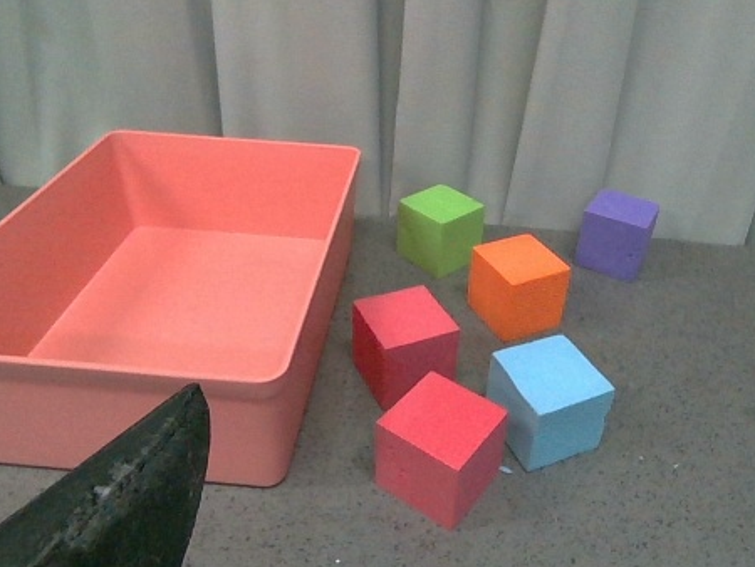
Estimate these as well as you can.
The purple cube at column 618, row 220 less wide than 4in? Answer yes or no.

yes

